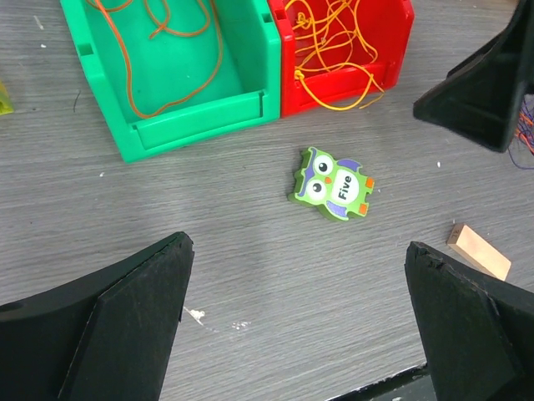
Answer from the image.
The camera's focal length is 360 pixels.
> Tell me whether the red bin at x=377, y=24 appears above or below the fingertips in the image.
Above
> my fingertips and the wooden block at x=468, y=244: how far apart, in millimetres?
276 mm
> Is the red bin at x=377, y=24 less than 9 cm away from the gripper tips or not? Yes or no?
No
